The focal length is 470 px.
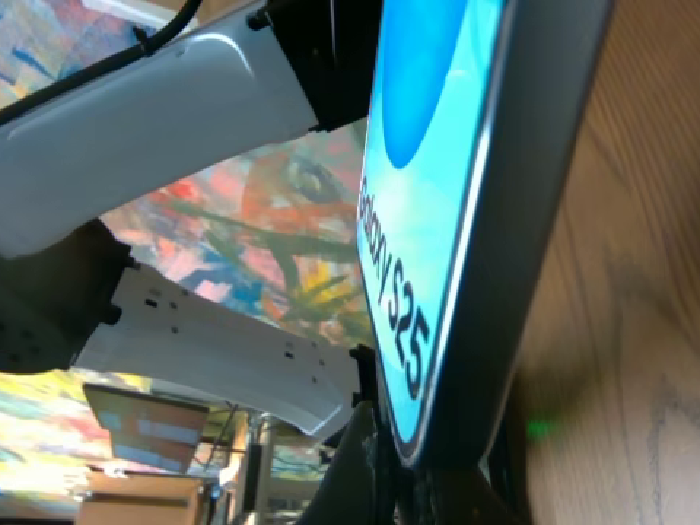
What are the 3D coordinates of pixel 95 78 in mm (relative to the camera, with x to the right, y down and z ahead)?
(-113, -83, 219)

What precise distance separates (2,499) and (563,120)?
15.207 feet

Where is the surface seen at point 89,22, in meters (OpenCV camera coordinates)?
(-0.397, -0.368, 0.748)

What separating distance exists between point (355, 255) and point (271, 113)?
0.95m

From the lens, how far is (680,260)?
303 millimetres

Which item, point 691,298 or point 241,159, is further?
point 241,159

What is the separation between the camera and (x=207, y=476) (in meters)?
2.53

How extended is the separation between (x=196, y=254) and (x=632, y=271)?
1041 mm

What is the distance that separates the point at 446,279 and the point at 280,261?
1.17 meters

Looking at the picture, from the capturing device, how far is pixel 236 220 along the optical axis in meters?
1.09

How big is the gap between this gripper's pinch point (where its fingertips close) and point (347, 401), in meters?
0.30

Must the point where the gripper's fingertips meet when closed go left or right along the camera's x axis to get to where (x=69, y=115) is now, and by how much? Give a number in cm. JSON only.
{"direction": "left", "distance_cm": 13.0}

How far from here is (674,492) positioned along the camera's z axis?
0.27m

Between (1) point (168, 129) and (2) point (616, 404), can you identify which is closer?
(1) point (168, 129)

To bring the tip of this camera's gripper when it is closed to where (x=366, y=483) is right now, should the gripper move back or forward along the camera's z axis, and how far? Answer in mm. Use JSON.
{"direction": "back", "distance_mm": 30}

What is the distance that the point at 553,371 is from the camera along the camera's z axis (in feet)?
1.30

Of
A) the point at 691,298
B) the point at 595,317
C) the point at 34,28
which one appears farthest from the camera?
the point at 34,28

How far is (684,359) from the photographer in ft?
0.94

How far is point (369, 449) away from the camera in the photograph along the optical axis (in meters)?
0.07

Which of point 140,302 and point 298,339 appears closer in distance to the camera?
point 140,302

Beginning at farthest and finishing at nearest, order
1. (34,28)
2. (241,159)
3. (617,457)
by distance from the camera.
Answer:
(241,159), (34,28), (617,457)

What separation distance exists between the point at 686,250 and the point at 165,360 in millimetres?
356

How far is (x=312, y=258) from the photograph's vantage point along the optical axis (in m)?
1.18

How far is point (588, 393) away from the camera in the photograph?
0.35m

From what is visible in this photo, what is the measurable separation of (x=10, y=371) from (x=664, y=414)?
1.311 feet

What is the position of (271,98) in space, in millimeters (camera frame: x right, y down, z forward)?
(-34, -73, 211)

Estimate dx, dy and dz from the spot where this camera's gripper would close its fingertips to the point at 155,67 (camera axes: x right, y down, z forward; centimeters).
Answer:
(-9.1, -11.9, 11.5)
